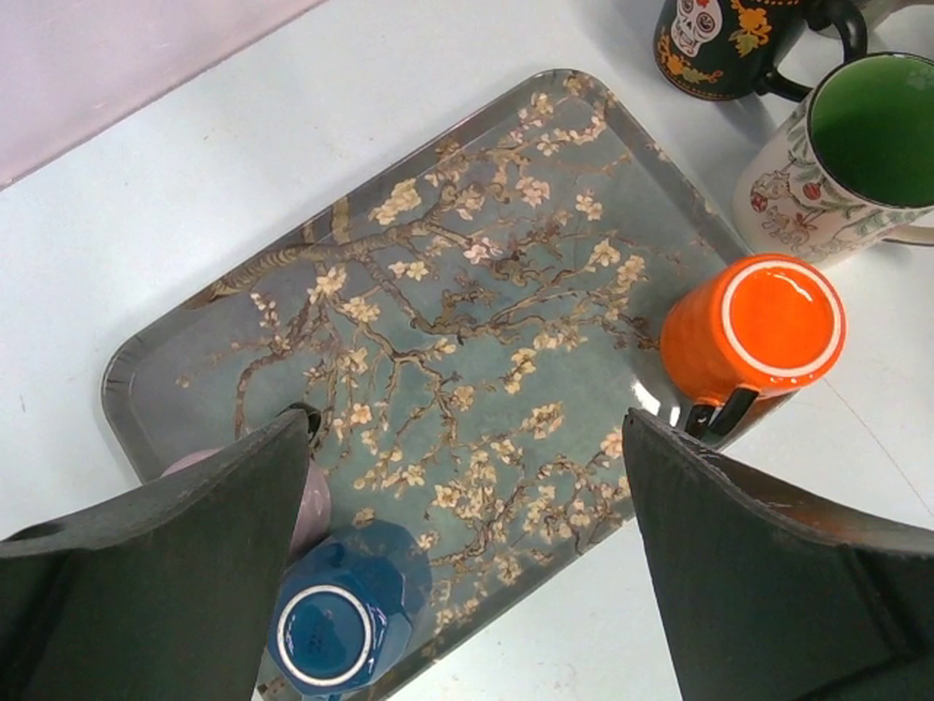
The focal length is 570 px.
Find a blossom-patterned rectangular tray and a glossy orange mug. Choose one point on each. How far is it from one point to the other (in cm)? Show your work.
Blossom-patterned rectangular tray: pixel (483, 278), depth ~ 42.7 cm
Glossy orange mug: pixel (750, 329), depth ~ 33.1 cm
Difference in the image plane ~ 16.0 cm
Depth difference = 42.7 - 33.1 = 9.6 cm
Total distance = sqrt(difference in the image plane**2 + depth difference**2) = sqrt(16.0**2 + 9.6**2) = 18.7 cm
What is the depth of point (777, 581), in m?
0.07
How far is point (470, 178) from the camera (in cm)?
44.4
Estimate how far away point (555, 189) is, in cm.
44.0
